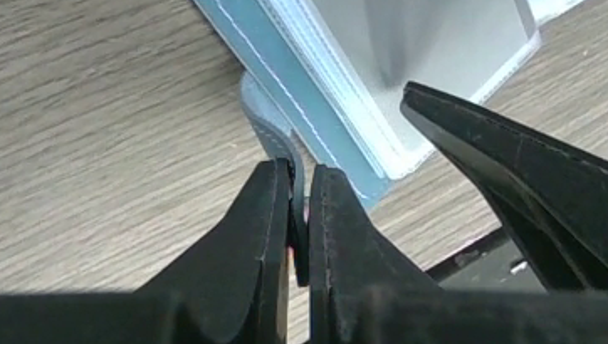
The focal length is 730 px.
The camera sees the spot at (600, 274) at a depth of 14 centimeters.
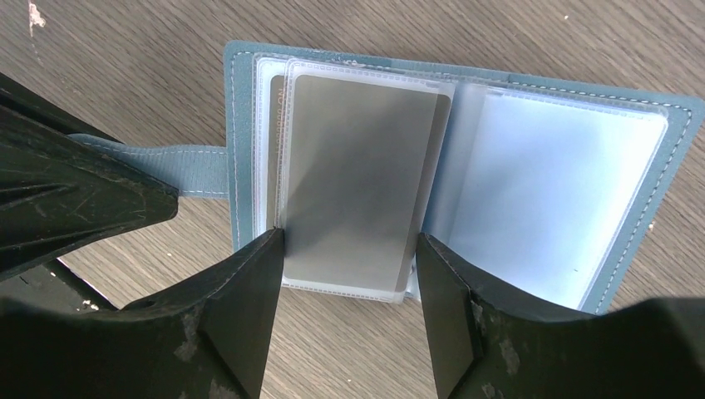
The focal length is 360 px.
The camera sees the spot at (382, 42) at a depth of 16 centimeters.
